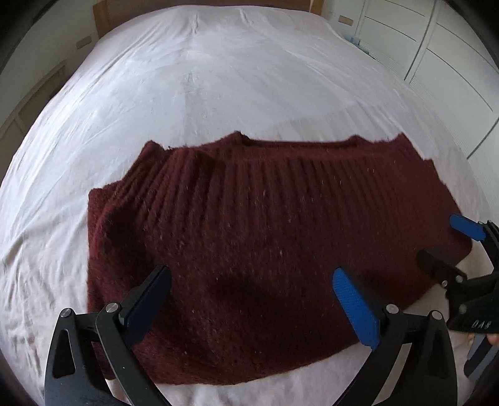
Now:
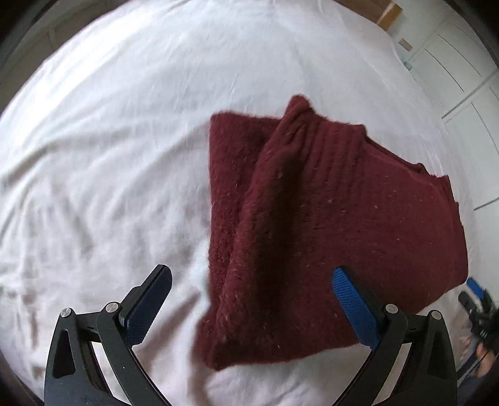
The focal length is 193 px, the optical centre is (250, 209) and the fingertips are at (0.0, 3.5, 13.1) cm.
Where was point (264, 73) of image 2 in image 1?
[145, 127]
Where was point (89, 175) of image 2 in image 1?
[45, 253]
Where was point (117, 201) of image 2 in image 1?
[59, 268]
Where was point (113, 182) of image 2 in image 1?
[56, 256]
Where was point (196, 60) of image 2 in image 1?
[98, 138]
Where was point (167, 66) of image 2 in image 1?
[78, 154]
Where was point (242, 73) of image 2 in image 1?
[127, 137]
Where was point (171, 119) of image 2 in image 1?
[79, 201]
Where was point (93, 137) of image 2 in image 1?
[43, 226]
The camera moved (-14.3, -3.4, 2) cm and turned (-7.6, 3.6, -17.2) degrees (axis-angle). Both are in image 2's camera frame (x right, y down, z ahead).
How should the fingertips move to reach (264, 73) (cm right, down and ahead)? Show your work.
Match in image 1: (145, 127)
Lens distortion: too large to triangulate
Estimated depth ~ 20.7 cm
Right of the camera ~ 1.7 cm
Down from the camera ~ -17.8 cm
Offset = (right, down, depth) - fingertips = (1.7, -17.8, 20.7) - (0.0, 3.5, 13.1) = (1.7, -21.3, 7.6) cm
Between the fingers? no
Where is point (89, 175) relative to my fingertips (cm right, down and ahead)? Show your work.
Match in image 1: (45, 253)
Lens distortion: too large to triangulate
Estimated depth ~ 15.2 cm
Right of the camera ~ -17.5 cm
Down from the camera ~ -3.7 cm
Offset = (right, down, depth) - fingertips = (-17.5, -3.7, 15.2) - (0.0, 3.5, 13.1) = (-17.5, -7.2, 2.1) cm
Between the fingers? no
